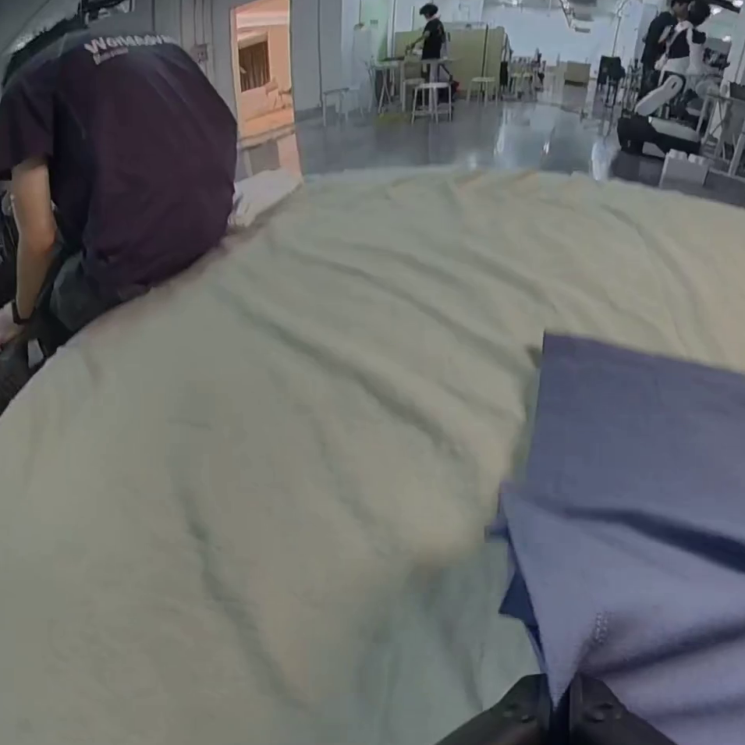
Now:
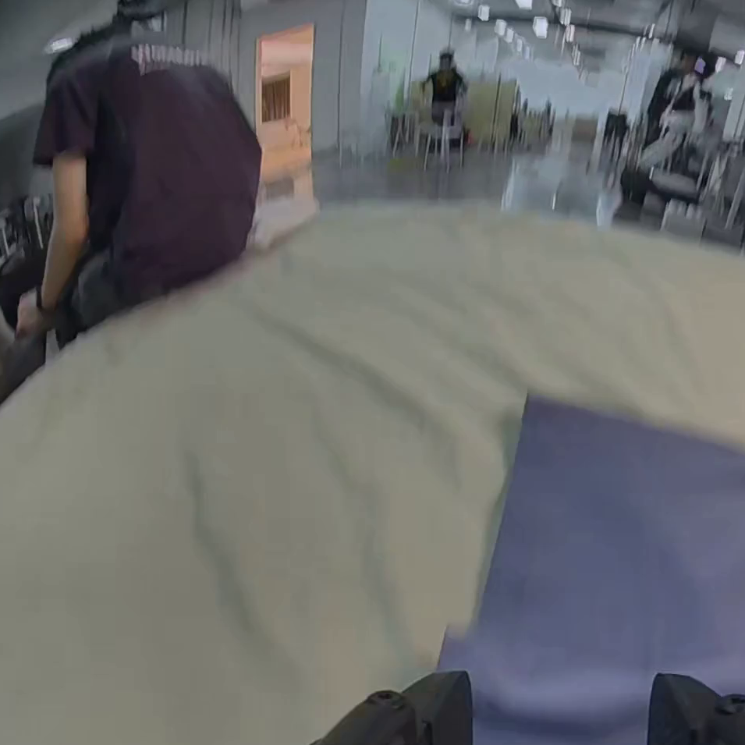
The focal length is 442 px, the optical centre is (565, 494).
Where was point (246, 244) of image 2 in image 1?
[227, 227]
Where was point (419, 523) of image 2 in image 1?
[435, 553]
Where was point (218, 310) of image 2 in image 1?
[200, 304]
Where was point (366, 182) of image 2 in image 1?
[352, 137]
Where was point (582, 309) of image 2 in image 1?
[592, 282]
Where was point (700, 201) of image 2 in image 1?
[702, 148]
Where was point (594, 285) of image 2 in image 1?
[603, 253]
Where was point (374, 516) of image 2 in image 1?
[386, 548]
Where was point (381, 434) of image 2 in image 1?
[385, 448]
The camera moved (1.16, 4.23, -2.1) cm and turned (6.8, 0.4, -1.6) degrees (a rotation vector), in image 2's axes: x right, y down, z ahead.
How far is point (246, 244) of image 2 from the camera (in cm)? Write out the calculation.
In image 1: (227, 227)
Lens distortion: too large to triangulate
Depth by eye ≈ 60.0 cm
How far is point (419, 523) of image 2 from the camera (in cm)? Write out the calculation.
In image 1: (435, 553)
Lens distortion: small
With the camera's turn undone = (435, 553) rotated by (-6.8, -0.4, 1.6) degrees = (426, 604)
Shift in y = 604 − 523 = 81 px
Pixels from centre = 604 − 494 = 110 px
Depth = (focal length × move down − pixels from centre × move ahead) ÷ shift = (442 × 4.23 − 110 × (-2.1)) ÷ 81 = (1869.66 − (-231)) ÷ 81 = 2100.66 ÷ 81 = 25.9 cm
